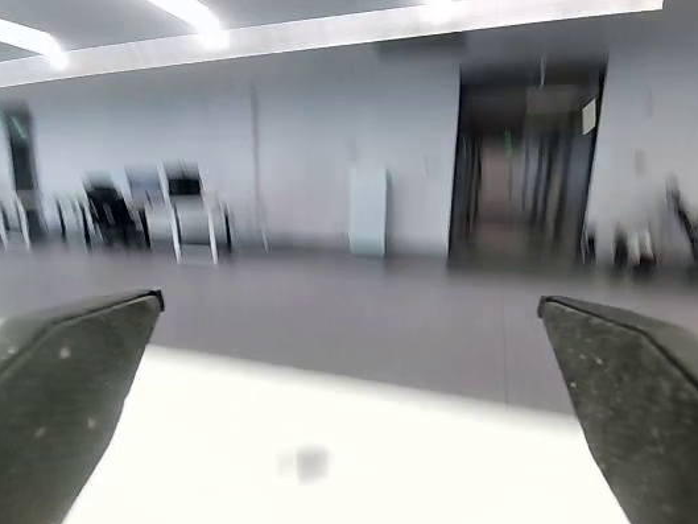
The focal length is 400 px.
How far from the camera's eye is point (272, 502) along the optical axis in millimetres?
327

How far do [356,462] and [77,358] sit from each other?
350 millimetres

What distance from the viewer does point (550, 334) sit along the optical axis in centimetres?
9.0

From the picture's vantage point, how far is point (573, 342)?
0.081 m

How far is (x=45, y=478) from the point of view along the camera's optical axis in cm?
6.0

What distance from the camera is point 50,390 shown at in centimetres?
6.1

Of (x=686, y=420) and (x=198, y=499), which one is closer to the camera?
(x=686, y=420)

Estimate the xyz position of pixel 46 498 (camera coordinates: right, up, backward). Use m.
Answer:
(-0.046, -0.036, -0.061)

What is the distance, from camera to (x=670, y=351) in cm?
5.9

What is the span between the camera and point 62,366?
0.064 metres

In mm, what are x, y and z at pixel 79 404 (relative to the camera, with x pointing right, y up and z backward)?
(-45, -24, -68)

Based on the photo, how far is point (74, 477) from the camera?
2.64 inches

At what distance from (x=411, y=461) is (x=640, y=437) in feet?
1.129

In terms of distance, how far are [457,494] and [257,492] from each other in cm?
16.9

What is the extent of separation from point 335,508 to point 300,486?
0.041 meters

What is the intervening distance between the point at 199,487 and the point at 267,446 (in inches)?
2.75

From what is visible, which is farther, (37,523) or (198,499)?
(198,499)

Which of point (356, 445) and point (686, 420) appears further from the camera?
point (356, 445)

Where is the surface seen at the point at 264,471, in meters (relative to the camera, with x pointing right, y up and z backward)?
(-0.077, -0.192, -0.362)

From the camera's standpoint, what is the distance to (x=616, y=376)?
0.069 meters

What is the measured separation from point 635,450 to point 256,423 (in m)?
0.425
